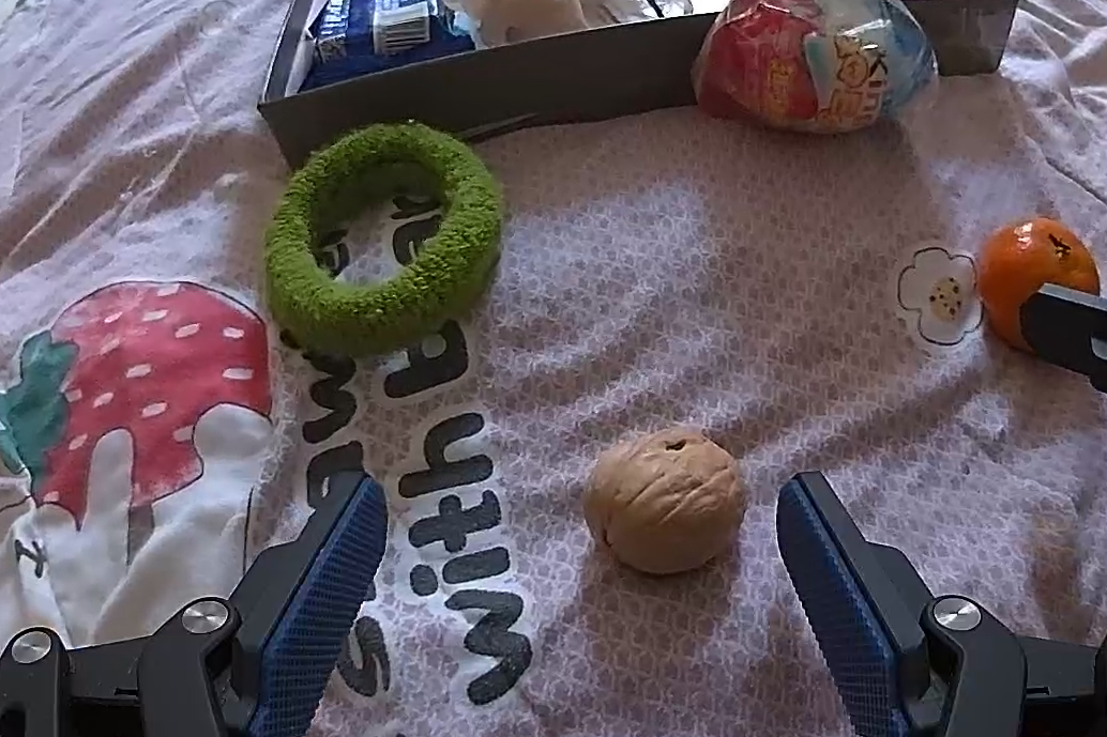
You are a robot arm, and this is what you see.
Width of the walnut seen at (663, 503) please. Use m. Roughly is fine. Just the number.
0.03
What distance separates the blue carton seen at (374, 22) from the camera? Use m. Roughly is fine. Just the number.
0.23
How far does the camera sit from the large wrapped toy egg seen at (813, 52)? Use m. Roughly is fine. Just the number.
0.17
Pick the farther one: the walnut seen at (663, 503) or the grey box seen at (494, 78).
grey box
